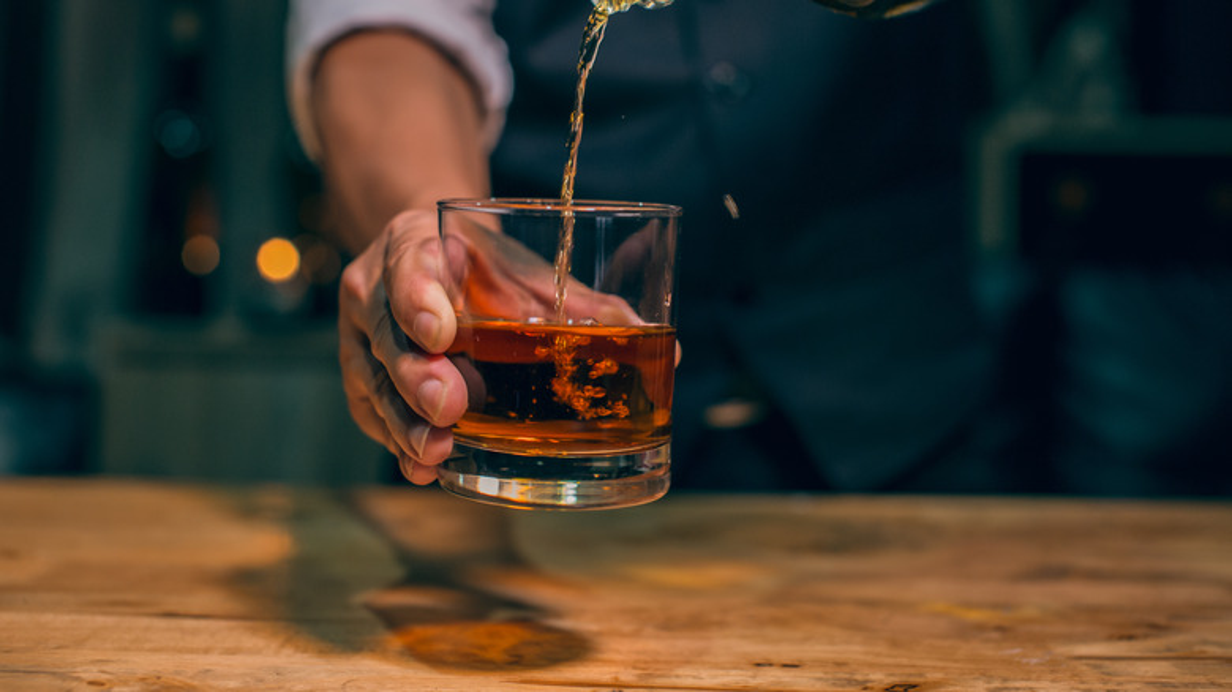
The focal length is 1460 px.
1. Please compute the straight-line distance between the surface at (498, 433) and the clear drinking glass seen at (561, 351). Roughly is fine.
4 centimetres
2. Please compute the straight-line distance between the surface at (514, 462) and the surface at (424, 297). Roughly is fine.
6 centimetres
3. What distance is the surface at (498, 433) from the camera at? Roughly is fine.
48 centimetres
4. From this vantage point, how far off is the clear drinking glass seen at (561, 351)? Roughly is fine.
47 centimetres
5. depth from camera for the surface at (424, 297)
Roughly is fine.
46 centimetres
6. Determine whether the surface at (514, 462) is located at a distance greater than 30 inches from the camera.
no
